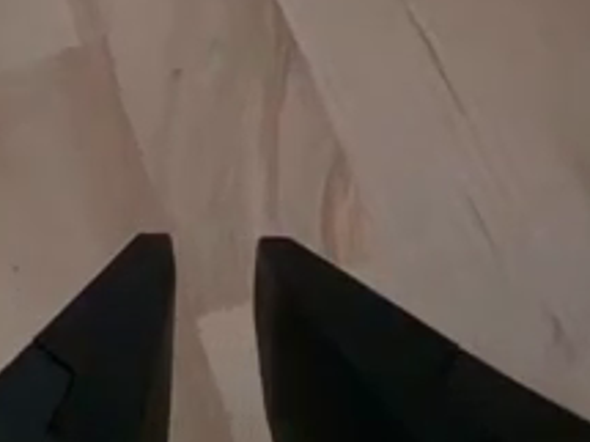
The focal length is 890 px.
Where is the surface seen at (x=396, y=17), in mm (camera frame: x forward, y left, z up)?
(227, -25, 51)

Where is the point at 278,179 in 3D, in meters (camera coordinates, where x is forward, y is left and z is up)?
(0.215, 0.005, 0.010)

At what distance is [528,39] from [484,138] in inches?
1.13

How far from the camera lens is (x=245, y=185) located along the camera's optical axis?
0.703 feet

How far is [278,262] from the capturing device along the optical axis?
0.102 m

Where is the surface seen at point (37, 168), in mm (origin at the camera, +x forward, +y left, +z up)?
(217, 65, 13)

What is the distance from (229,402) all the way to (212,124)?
2.61 inches

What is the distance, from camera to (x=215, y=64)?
0.735ft

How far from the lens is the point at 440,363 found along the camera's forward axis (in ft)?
0.252

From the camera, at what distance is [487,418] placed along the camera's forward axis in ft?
0.222

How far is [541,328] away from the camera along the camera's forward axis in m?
0.204

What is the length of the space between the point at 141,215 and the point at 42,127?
3.6 cm

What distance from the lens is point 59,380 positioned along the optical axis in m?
0.067

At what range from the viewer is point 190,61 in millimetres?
225

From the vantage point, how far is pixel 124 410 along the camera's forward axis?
6.4 cm

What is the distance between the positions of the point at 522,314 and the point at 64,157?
0.368ft
